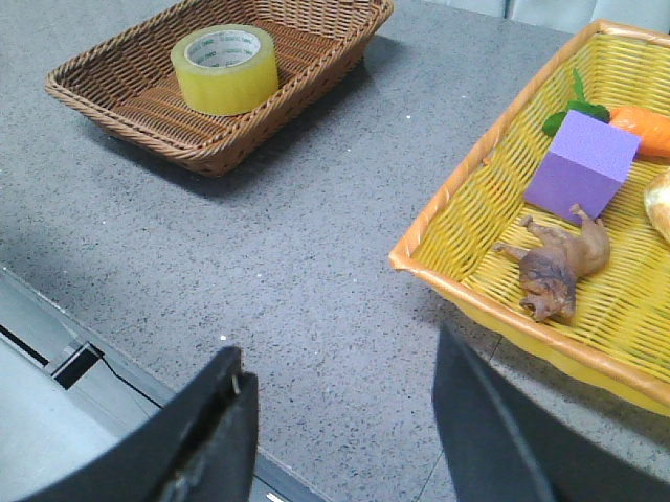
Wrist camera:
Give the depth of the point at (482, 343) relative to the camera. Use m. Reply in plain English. Somewhere near 0.38 m.
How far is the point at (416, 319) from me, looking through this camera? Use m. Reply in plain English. Around 0.39 m.
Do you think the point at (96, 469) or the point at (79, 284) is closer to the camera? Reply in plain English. The point at (96, 469), by the look of it.
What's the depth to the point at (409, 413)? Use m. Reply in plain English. Roughly 0.35 m.
